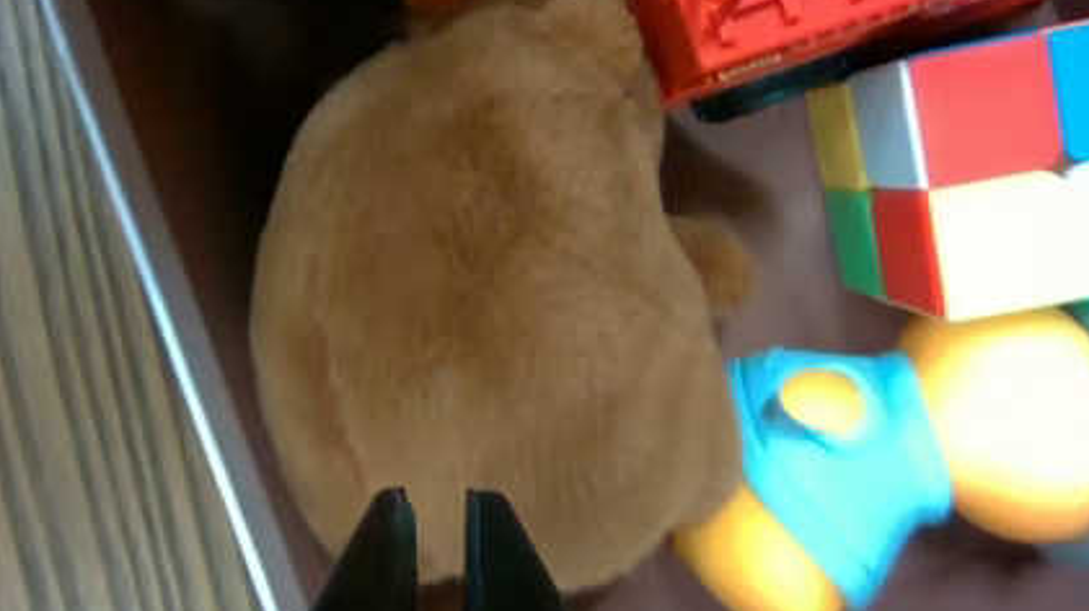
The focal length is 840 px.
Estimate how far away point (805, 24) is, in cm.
13.6
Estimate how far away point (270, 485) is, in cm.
12.8
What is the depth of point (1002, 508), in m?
0.16
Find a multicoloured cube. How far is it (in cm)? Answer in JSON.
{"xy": [1012, 148], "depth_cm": 15.1}
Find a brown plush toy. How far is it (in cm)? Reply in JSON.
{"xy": [490, 296], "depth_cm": 12.5}
